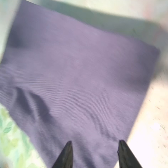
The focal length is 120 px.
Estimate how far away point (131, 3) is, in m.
0.191
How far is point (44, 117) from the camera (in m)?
0.240
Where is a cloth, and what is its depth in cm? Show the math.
Position in the image: (77, 77)
Endpoints: (43, 160), (90, 26)
Size in pixels = √((90 - 43)² + (160 - 26)²) = 142 px
Physical size ≈ 27.1 cm
Distance from the camera = focal length · physical size / size in pixels = 120 · 27.1 / 142 = 22.9 cm
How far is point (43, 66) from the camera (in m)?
0.237
